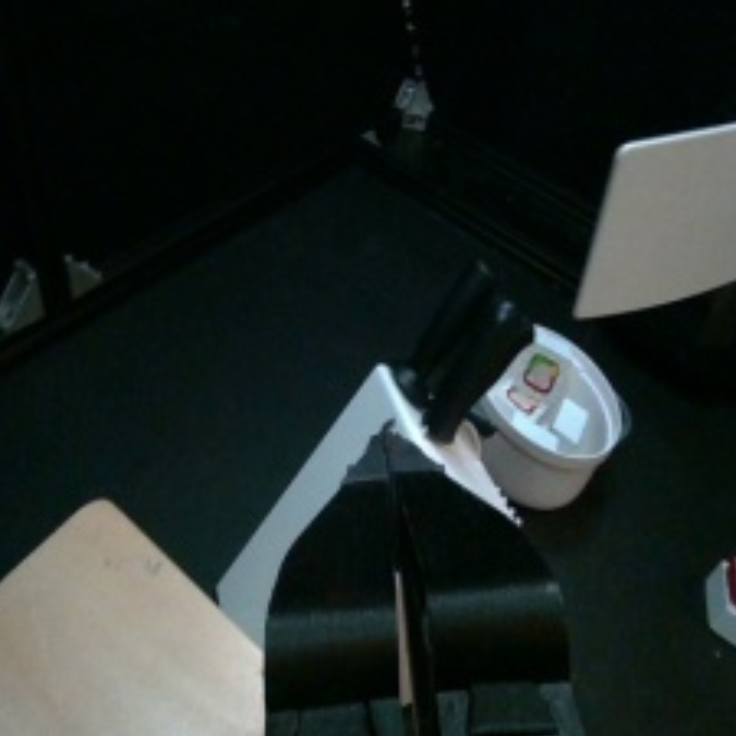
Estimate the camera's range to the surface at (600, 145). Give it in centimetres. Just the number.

73.5

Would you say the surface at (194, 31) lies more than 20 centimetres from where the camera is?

yes

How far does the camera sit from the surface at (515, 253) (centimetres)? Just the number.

62.1

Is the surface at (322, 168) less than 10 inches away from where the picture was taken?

no

